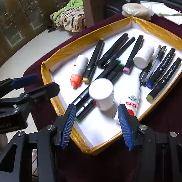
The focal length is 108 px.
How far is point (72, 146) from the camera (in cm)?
15.1
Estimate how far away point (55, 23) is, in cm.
196.3
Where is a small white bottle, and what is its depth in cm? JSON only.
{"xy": [144, 57], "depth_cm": 19.5}
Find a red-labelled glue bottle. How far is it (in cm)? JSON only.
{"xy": [132, 99], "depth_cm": 15.2}
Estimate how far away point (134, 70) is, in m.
0.216
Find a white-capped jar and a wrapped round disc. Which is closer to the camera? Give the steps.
White-capped jar: at (102, 95), depth ≈ 13.8 cm
Wrapped round disc: at (136, 9), depth ≈ 32.4 cm
Comparison: 13.8 < 32.4
Closer to the camera: white-capped jar
